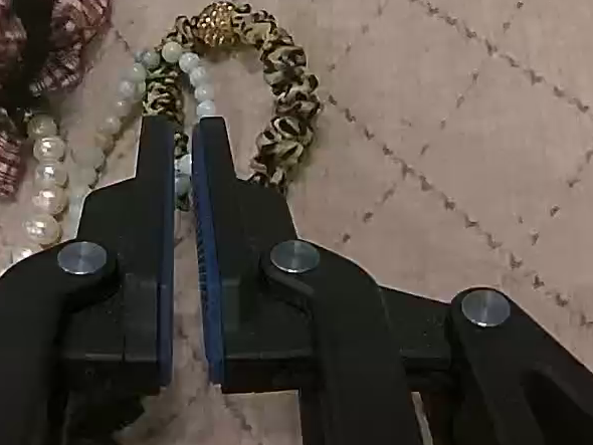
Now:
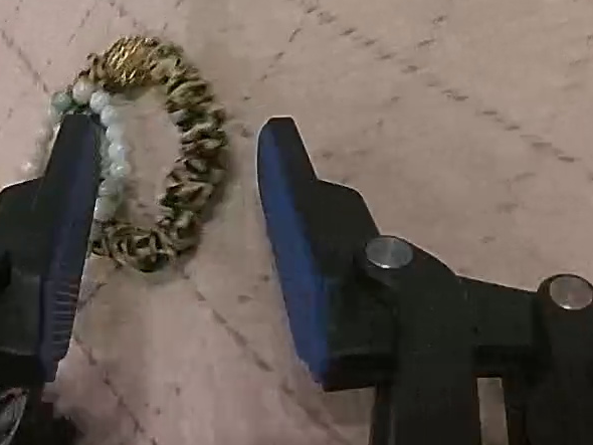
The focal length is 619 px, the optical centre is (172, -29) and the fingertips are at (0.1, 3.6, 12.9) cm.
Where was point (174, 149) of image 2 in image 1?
[263, 110]
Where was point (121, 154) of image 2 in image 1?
[210, 113]
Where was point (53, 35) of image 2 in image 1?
out of view
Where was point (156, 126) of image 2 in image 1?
[240, 88]
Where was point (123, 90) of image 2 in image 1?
[211, 53]
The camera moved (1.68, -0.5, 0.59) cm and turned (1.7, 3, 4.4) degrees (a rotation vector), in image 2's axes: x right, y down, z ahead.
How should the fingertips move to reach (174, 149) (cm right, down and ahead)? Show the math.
Same point in image 1: (263, 110)
Lens distortion: small
Corrected for the turn = (263, 110) rotated by (-1.7, -3, -4.4) degrees = (242, 122)
Parallax in x = 242 − 174 = 68 px
Pixels from centre = 242 − 172 = 70 px
Depth = (focal length × move right − pixels from centre × move ahead) / parallax = (619 × 1.68 − 70 × 0.59) / 68 = (1039.92 − 41.3) / 68 = 998.62 / 68 = 14.7 cm
Right of the camera ≈ 0.1 cm
Down from the camera ≈ 4.4 cm
Offset = (right, down, depth) − fingertips = (0.1, 4.4, 14.7) − (0.1, 3.6, 12.9) = (0.0, 0.8, 1.8) cm
Between the fingers? no
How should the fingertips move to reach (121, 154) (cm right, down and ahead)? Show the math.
Same point in image 1: (210, 113)
Lens distortion: small
Corrected for the turn = (210, 113) rotated by (-1.7, -3, -4.4) degrees = (189, 130)
Parallax in x = 189 − 121 = 68 px
Pixels from centre = 189 − 172 = 17 px
Depth = (focal length × move right − pixels from centre × move ahead) / parallax = (619 × 1.68 − 17 × 0.59) / 68 = (1039.92 − 10.03) / 68 = 1029.89 / 68 = 15.1 cm
Right of the camera = (x − centre x) × depth / focal length = (121 − 172) × 15.1 / 619 = -1.2 cm
Down from the camera = (y − centre y) × depth / focal length = (154 − (-29)) × 15.1 / 619 = 4.5 cm
Offset = (right, down, depth) − fingertips = (-1.2, 4.5, 15.1) − (0.1, 3.6, 12.9) = (-1.3, 0.9, 2.2) cm
Between the fingers? no
